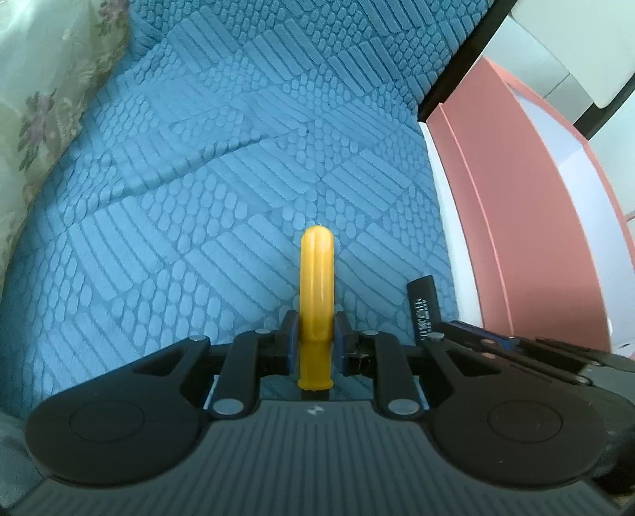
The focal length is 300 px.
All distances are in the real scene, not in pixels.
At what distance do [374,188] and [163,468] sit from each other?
0.253 meters

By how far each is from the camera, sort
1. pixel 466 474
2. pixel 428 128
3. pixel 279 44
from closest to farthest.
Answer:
pixel 466 474, pixel 279 44, pixel 428 128

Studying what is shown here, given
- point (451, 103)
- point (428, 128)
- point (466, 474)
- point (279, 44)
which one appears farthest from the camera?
point (428, 128)

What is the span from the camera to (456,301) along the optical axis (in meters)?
0.240

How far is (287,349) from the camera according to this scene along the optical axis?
99mm

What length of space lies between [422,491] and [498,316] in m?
0.235

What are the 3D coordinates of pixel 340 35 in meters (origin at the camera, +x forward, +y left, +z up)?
(0.250, -0.026, 0.225)

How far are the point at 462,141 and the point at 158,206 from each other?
29.8cm

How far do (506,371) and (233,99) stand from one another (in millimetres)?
287

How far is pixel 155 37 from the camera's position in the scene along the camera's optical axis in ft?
0.733

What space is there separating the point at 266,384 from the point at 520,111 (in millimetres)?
300

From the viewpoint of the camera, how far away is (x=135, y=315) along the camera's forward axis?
159 mm

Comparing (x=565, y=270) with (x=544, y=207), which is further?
(x=544, y=207)

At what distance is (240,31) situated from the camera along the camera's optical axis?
23.8cm

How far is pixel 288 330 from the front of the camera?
0.115m

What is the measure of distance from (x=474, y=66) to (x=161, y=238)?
1.154 feet

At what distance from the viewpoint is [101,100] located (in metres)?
0.203

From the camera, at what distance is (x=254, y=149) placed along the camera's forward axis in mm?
234

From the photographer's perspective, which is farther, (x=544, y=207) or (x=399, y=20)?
(x=399, y=20)

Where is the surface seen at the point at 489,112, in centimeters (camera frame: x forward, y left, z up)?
(23.6, -17.4, 13.8)

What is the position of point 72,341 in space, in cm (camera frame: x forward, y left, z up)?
(13.5, 15.6, -5.8)

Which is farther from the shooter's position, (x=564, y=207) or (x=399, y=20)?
(x=399, y=20)

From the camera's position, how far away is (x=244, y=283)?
0.190 meters
